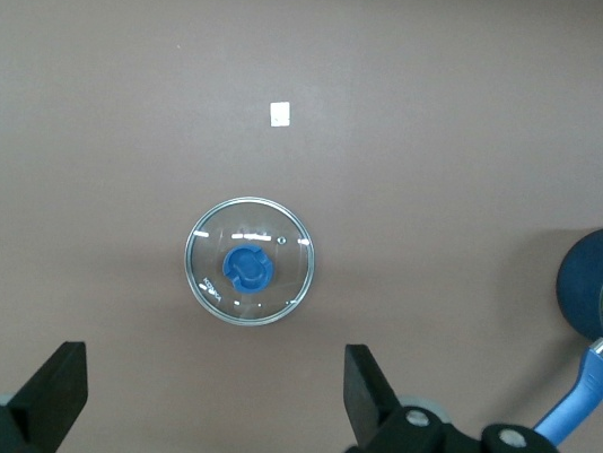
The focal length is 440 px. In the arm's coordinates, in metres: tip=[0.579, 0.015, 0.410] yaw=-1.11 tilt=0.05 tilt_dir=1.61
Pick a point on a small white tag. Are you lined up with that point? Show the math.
Small white tag: at (279, 115)
Where the gripper would land: (253, 213)
Gap right in the picture ≈ 0.036 m
Gap up in the picture ≈ 0.126 m
Picture right, in the arm's axes = (cos(yaw), sin(yaw)) = (cos(-1.11), sin(-1.11)) = (0.445, -0.896)
Picture up, in the arm's axes = (-sin(yaw), cos(yaw)) = (0.896, 0.445)
Move = gap right × picture right + gap up × picture up = 0.036 × (0.445, -0.896) + 0.126 × (0.896, 0.445) = (0.129, 0.024) m
New position = tip + move = (0.579, 0.015) + (0.129, 0.024) = (0.708, 0.039) m
Distance to move = √(0.129² + 0.024²) = 0.131 m
Lined up (within 0.02 m)? 0.131 ≥ 0.02, so no
